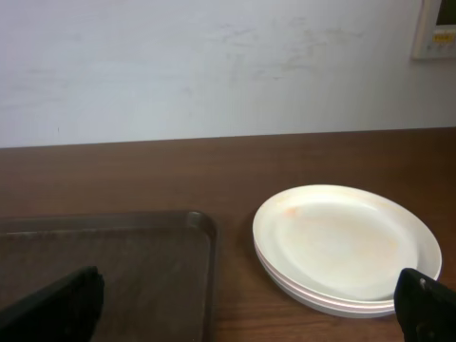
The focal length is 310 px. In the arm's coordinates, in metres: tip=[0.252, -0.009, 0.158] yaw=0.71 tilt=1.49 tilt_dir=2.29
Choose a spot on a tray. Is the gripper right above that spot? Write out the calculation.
Tray: at (149, 250)
Going straight down, the gripper lands: below the image
Offset right in the image ≈ -0.119 m
Offset up in the image ≈ 0.192 m
Image right, in the arm's axes = (cos(yaw), sin(yaw)) = (cos(0.71), sin(0.71)) = (0.758, 0.652)
Image up, in the arm's axes = (-sin(yaw), cos(yaw)) = (-0.652, 0.758)
Move = offset right × image right + offset up × image up = -0.119 × (0.758, 0.652) + 0.192 × (-0.652, 0.758) = (-0.215, 0.068) m
New position = tip + move = (0.252, -0.009) + (-0.215, 0.068) = (0.037, 0.059) m
Distance to move = √((-0.215)² + 0.068²) = 0.225 m
Lined up (within 0.02 m)? 0.225 ≥ 0.02, so no
